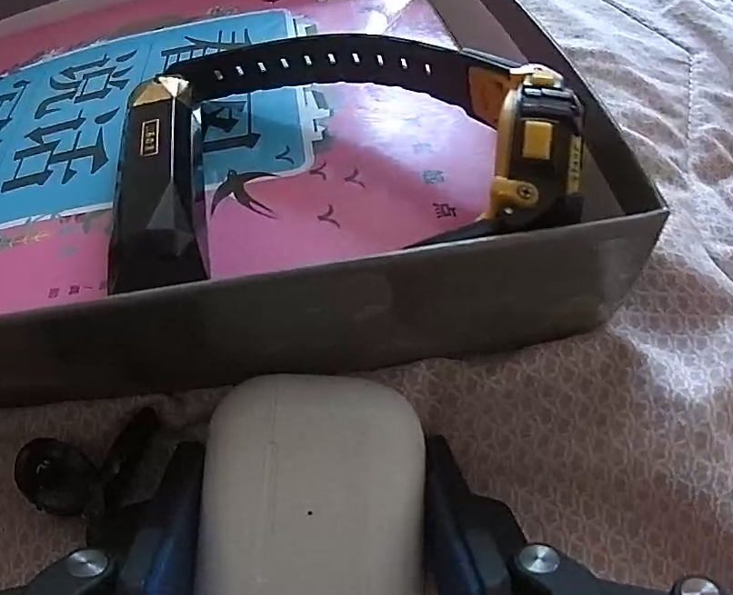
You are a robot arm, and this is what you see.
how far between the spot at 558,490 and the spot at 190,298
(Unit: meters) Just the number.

0.080

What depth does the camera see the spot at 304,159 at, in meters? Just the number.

0.153

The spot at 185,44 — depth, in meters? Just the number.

0.201

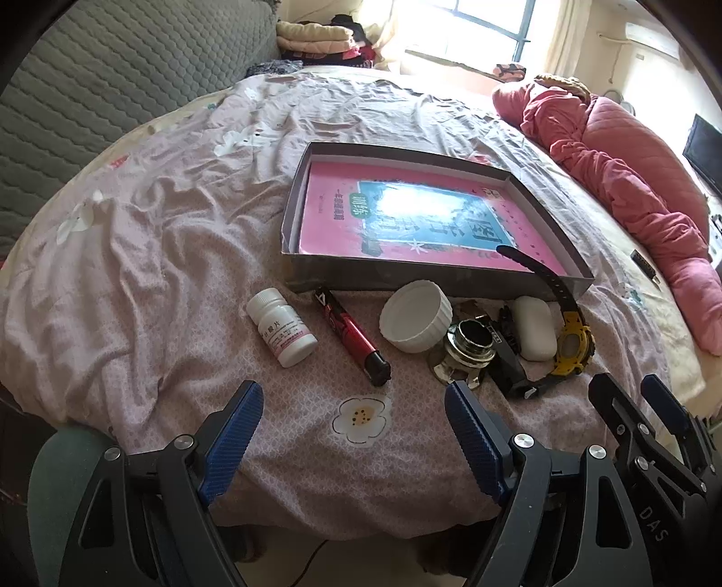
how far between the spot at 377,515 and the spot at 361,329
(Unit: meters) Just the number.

0.121

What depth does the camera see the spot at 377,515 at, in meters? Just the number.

0.139

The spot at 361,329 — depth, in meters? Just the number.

0.173

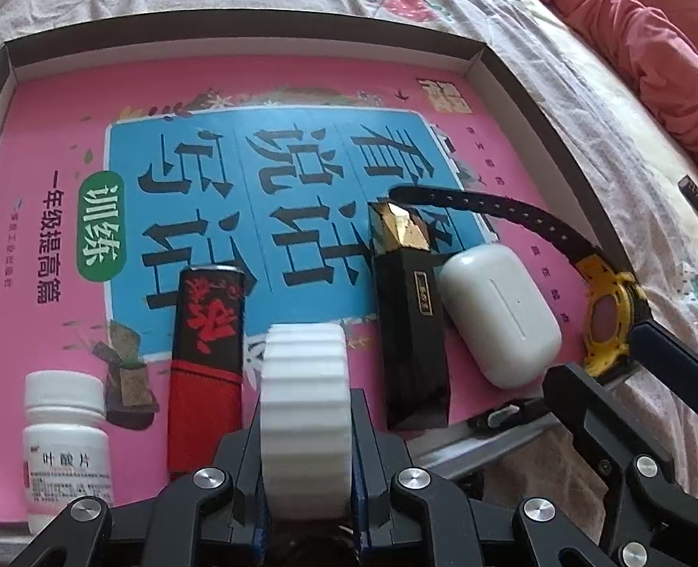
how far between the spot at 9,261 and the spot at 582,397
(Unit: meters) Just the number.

0.204

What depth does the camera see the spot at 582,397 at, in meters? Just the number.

0.108

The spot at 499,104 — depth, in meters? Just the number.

0.242

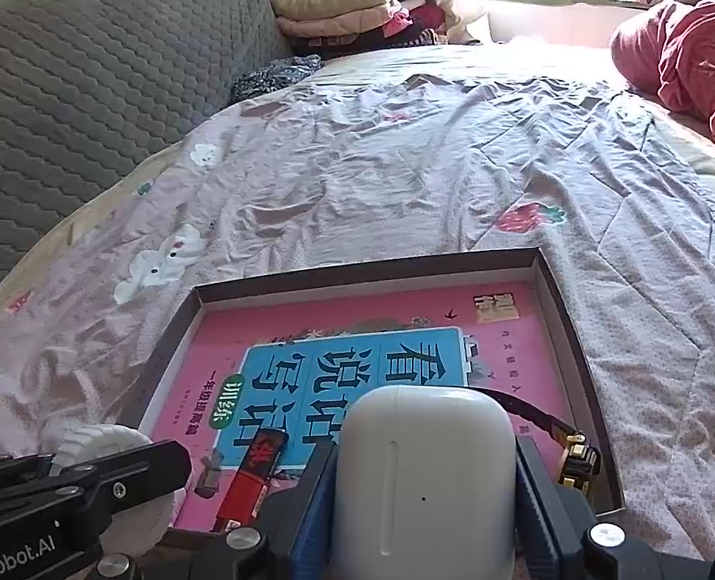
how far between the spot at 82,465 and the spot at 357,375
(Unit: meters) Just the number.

0.209

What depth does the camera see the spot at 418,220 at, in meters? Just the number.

0.471

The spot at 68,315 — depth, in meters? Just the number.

0.464

